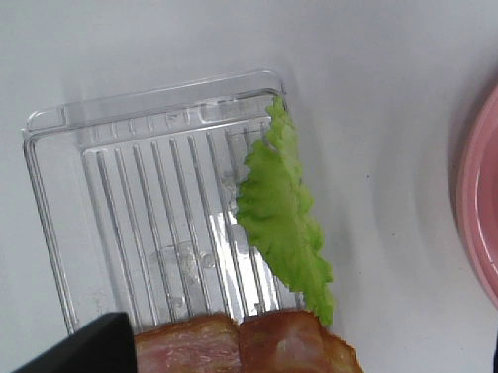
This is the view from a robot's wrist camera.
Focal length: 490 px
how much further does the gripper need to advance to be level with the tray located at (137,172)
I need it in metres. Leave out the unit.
0.187

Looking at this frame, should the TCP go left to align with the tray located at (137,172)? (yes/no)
yes

